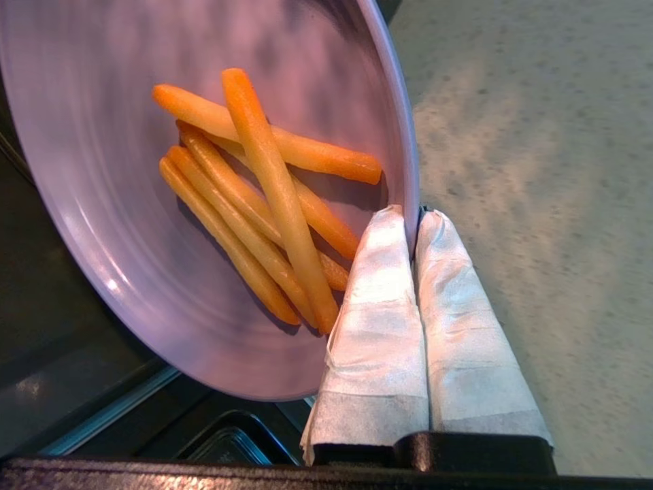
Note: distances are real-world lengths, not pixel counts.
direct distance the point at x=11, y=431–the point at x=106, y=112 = 6.2 in
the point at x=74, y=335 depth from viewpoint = 9.8 in
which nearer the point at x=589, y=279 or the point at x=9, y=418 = the point at x=589, y=279
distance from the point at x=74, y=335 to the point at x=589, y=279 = 10.4 in
